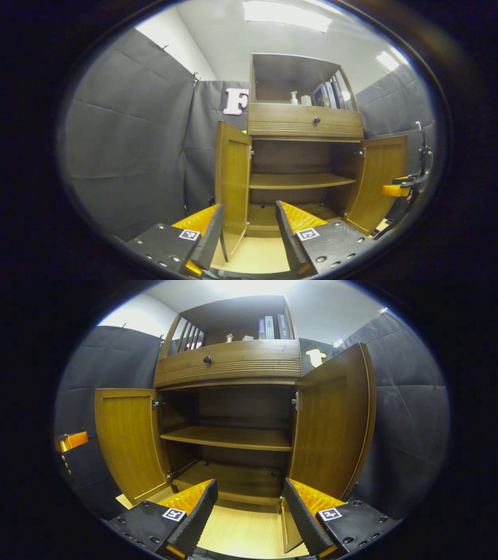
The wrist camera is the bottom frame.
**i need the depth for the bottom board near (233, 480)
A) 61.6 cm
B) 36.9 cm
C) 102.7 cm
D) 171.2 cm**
A

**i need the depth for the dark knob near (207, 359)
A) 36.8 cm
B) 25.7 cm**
A

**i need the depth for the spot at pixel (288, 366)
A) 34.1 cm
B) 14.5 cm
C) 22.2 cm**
A

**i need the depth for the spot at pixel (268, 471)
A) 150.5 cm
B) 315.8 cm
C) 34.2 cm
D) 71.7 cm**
D

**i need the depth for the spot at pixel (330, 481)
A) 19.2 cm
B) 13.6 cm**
B

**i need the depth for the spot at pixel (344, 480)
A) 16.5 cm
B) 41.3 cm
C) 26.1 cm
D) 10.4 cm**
D

